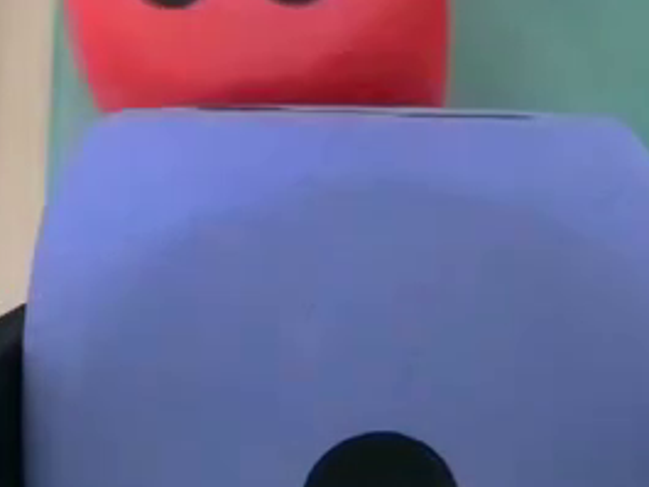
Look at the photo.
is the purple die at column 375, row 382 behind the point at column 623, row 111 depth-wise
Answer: no
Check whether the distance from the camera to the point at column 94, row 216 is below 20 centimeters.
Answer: yes
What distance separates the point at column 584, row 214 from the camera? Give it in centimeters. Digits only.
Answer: 8.0
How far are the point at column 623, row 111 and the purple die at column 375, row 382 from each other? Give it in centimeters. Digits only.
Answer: 16.6
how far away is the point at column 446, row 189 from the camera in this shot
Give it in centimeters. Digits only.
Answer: 7.9
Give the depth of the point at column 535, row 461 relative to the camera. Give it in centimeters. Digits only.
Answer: 7.7
